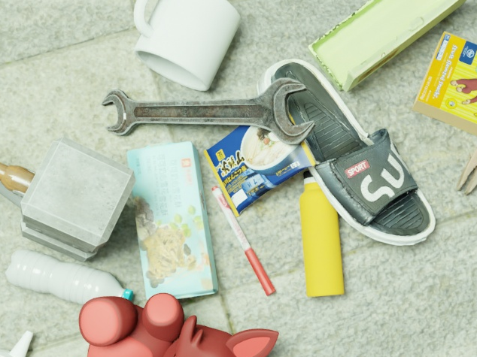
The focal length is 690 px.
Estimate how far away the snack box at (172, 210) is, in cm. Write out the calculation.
Edges: (161, 144), (183, 298)
True span: about 17.7 cm
Span in the image = sqrt((183 - 161)^2 + (298 - 144)^2) = 156 px
Distance = focal length * true span / span in the image = 690 * 17.7 / 156 = 78.3 cm
